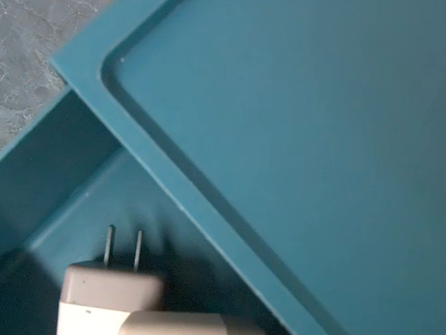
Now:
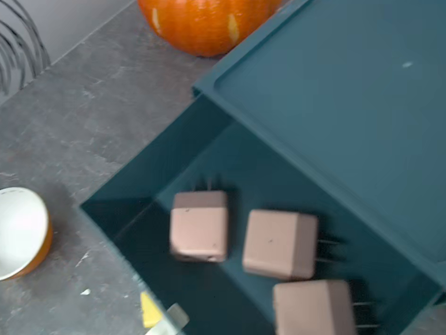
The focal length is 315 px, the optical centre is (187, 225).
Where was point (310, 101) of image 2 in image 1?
[336, 140]
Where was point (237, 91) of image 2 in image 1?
[162, 88]
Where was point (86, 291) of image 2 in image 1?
out of view
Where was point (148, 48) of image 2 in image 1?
out of view
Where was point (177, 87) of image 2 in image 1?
out of view
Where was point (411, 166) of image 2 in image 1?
out of view
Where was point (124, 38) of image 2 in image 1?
out of view
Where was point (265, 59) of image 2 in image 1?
out of view
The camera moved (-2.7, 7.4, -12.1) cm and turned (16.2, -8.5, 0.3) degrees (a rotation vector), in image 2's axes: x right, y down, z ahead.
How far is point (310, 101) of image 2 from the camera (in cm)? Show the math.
Same point in image 1: (336, 140)
Lens distortion: small, but non-square pixels can throw off triangulation
Estimated depth ~ 19.8 cm
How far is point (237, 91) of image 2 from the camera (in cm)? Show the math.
Same point in image 1: (162, 88)
Lens distortion: small, but non-square pixels can throw off triangulation
Estimated depth ~ 20.9 cm
